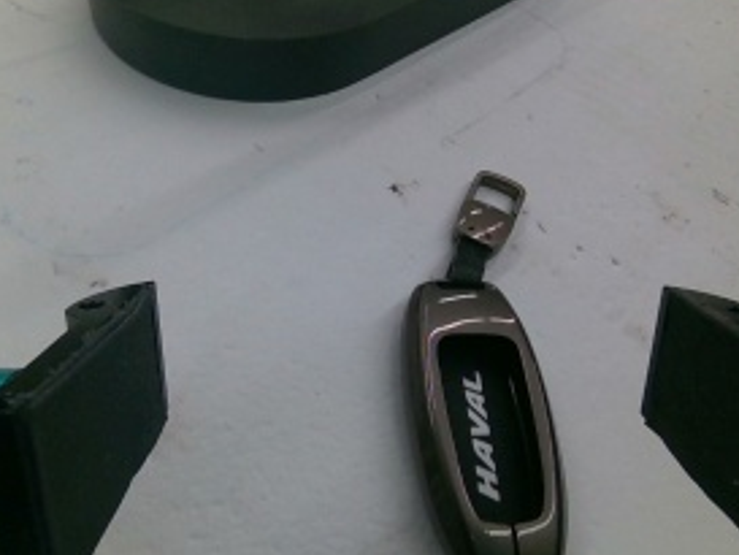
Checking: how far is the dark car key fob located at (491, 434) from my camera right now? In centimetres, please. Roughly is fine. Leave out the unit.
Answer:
17
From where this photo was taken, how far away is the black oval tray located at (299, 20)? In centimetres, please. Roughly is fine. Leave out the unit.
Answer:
29
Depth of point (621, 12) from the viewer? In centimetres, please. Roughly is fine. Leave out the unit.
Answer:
35
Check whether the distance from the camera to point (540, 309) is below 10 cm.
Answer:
No
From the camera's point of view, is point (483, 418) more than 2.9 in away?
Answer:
Yes
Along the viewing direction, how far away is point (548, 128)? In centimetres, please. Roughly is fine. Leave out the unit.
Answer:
27
